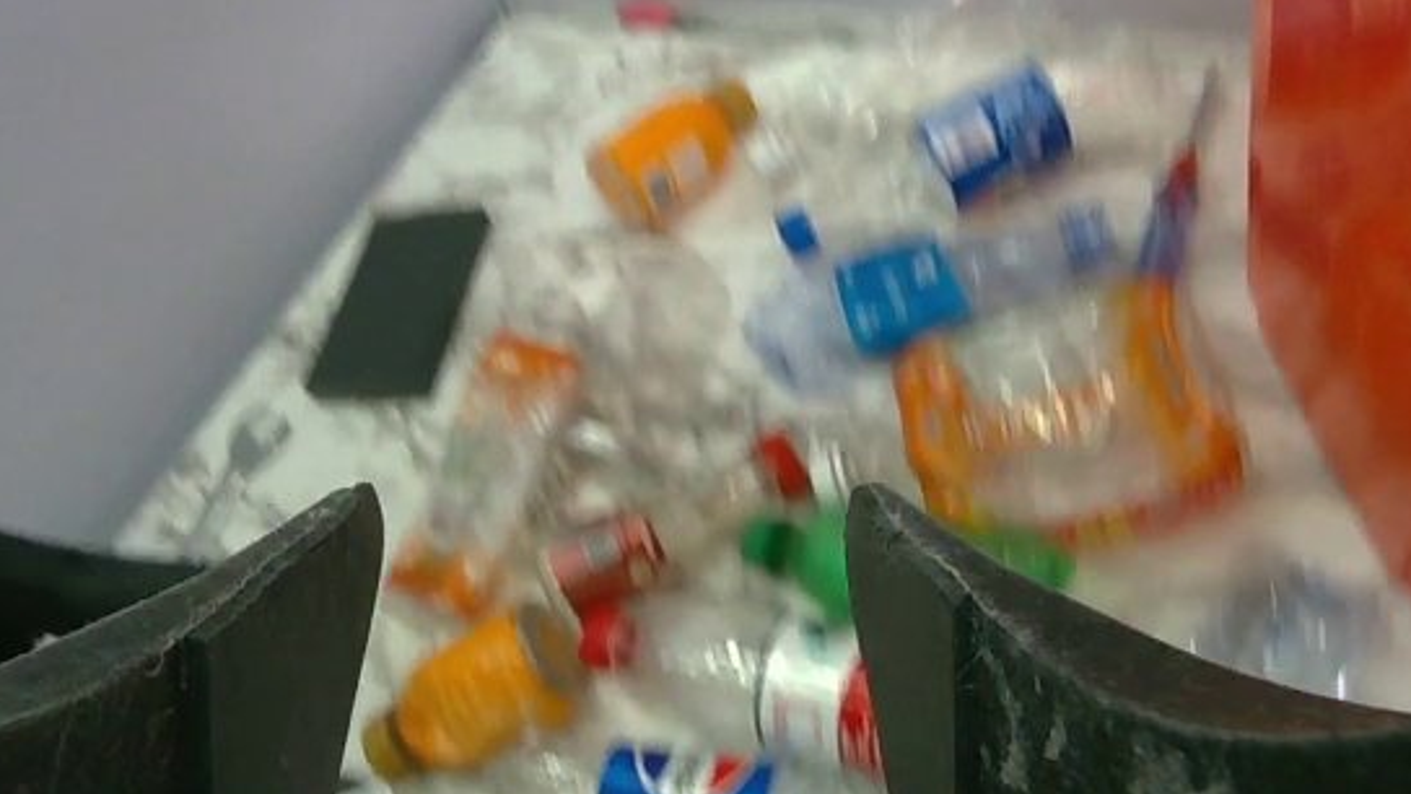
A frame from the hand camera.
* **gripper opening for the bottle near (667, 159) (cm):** 6.8
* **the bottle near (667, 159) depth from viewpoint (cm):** 66.7
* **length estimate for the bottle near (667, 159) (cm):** 12.3
